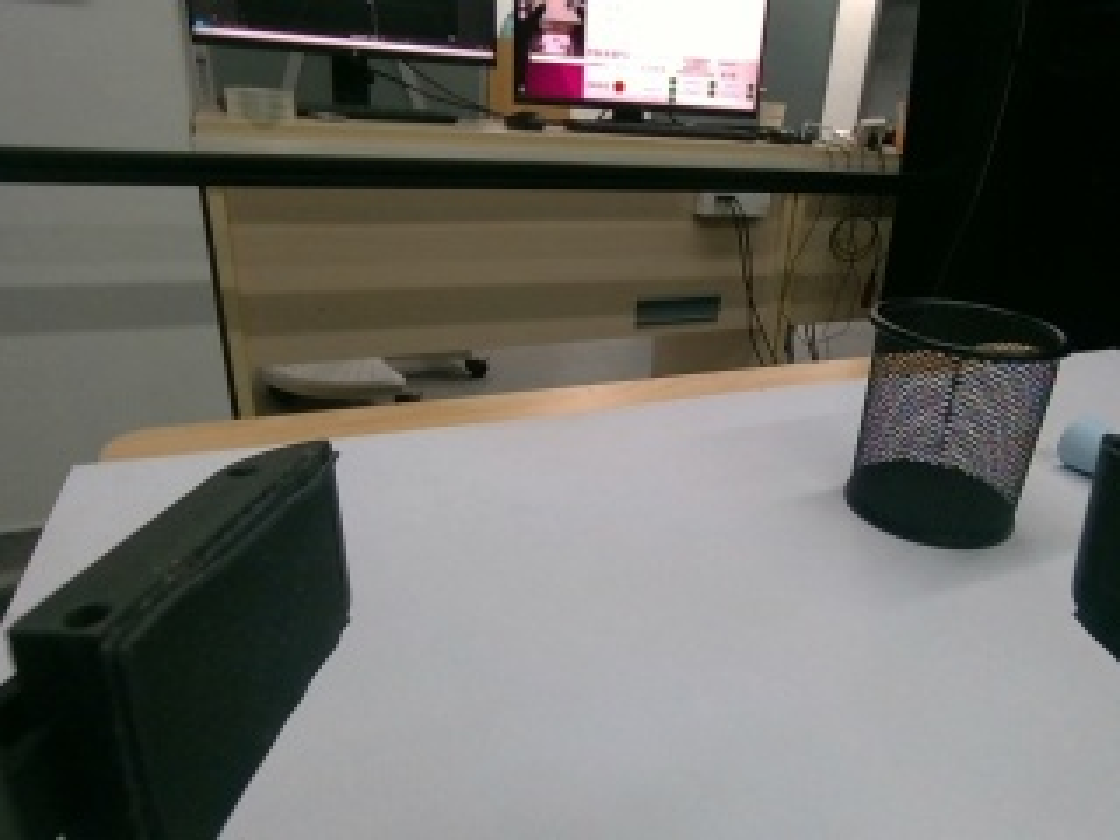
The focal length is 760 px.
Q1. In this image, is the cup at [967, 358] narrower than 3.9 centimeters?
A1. no

